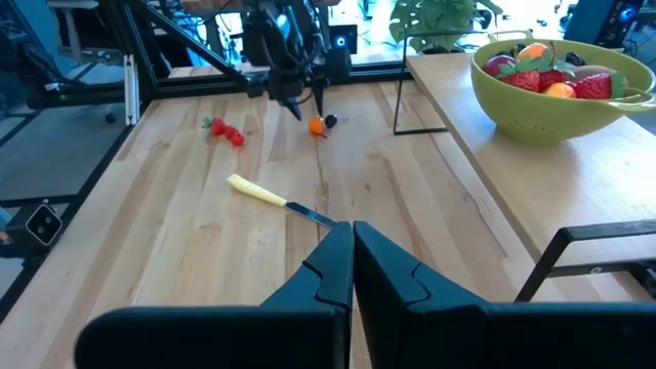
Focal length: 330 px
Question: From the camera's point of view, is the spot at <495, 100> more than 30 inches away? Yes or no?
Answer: no

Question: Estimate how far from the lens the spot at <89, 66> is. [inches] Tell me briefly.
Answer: The camera is 31 inches from the spot at <89, 66>.

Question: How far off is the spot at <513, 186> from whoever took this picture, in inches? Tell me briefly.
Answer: The camera is 12 inches from the spot at <513, 186>.

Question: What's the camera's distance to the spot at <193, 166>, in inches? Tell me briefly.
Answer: 23 inches, roughly.

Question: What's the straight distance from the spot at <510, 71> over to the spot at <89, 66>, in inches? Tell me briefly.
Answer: 35 inches

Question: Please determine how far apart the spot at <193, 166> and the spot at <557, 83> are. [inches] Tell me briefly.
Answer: Straight line: 20 inches.

